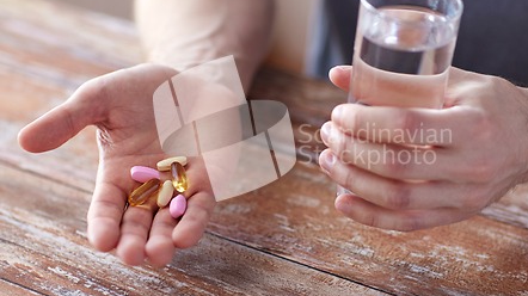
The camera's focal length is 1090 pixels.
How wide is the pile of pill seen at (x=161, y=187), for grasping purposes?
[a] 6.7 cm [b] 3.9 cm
[b]
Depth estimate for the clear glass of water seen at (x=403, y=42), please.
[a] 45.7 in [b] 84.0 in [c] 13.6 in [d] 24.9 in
[d]
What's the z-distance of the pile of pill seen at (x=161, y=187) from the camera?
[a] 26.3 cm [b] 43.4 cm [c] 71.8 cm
[c]
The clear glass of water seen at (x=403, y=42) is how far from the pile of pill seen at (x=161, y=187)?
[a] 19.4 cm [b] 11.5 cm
[a]
